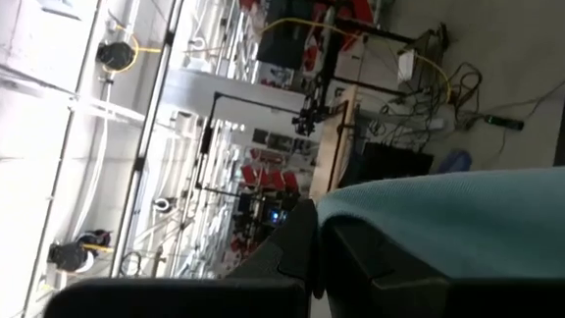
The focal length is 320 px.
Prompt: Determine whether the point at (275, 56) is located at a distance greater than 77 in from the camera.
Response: yes

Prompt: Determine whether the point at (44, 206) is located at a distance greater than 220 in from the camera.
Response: no

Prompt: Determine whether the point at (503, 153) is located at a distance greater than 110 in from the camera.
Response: no

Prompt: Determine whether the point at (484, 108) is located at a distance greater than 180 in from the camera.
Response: no

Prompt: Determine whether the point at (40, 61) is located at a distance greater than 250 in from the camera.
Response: no

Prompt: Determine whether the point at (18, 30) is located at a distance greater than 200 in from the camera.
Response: no

